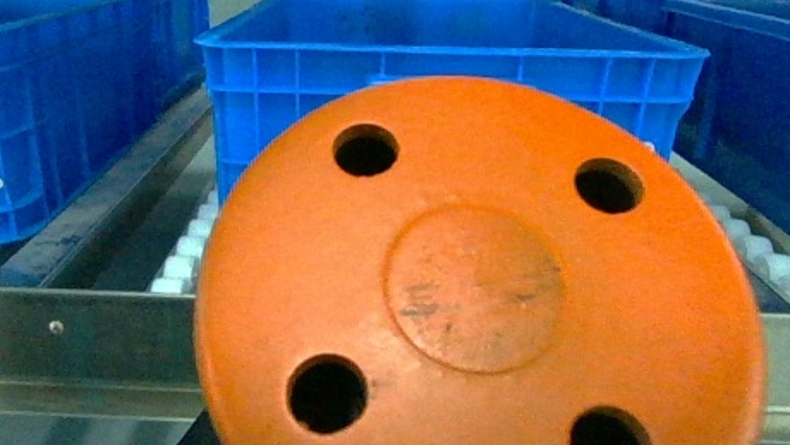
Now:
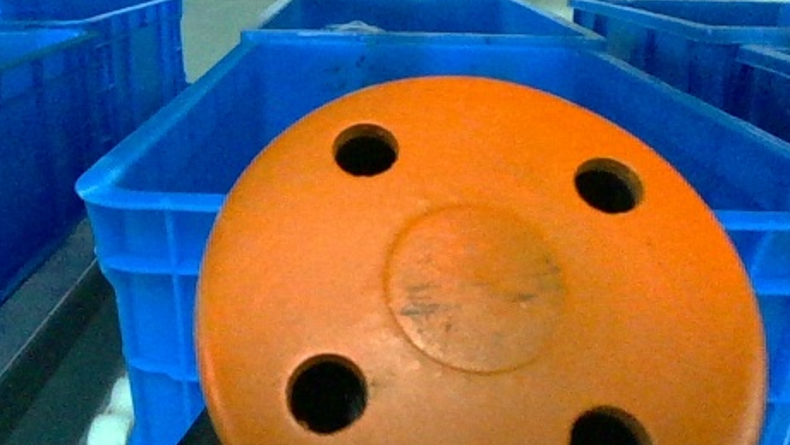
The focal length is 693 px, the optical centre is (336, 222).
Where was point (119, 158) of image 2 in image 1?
[214, 33]
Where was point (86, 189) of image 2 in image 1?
[200, 43]
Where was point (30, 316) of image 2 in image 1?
[125, 180]
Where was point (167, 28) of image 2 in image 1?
out of view
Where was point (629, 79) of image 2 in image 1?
[569, 14]
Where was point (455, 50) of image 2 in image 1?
[440, 2]
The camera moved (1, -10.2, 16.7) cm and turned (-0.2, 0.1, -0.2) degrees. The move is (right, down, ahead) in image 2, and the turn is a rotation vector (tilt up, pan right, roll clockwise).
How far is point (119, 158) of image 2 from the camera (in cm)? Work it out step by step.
Same point in image 1: (214, 33)
Lens distortion: small
Corrected for the turn = (214, 33) rotated by (0.2, -0.1, 0.2) degrees = (213, 30)
Shift in y = 30 − 158 = -128 px
Pixels from centre = 30 − 222 = -192 px
Depth = (focal length × move down − pixels from centre × move ahead) / shift = (693 × (-10.2) − (-192) × 16.7) / (-128) = (-7068.6 − (-3206.4)) / (-128) = -3862.2 / (-128) = 30.2 cm
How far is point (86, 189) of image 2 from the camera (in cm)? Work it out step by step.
Same point in image 1: (200, 43)
Lens distortion: small
Corrected for the turn = (200, 43) rotated by (0.2, -0.1, 0.2) degrees = (199, 40)
Shift in y = 40 − 189 = -149 px
Pixels from centre = 40 − 222 = -182 px
Depth = (focal length × move down − pixels from centre × move ahead) / shift = (693 × (-10.2) − (-182) × 16.7) / (-149) = (-7068.6 − (-3039.4)) / (-149) = -4029.2 / (-149) = 27.0 cm
